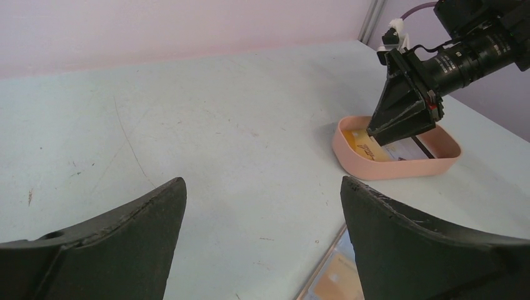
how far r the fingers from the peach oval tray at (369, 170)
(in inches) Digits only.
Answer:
10.1
